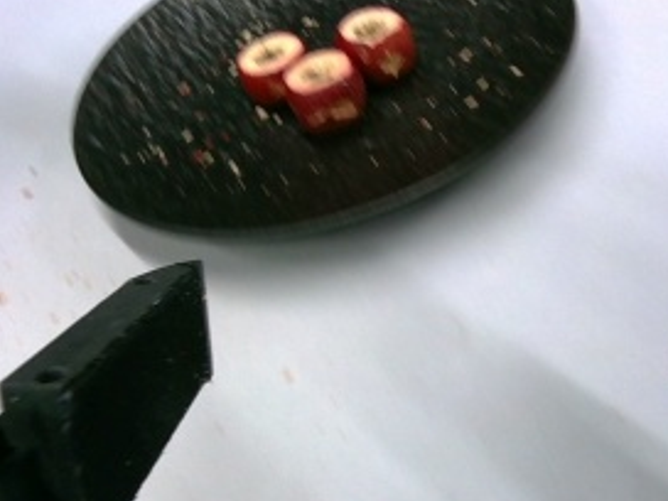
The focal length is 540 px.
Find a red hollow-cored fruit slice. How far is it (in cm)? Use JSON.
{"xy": [322, 79], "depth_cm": 19.2}
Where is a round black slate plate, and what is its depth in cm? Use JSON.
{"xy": [197, 160], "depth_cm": 20.4}
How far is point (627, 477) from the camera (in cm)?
12.4
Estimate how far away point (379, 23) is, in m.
0.206
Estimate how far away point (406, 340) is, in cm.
15.7
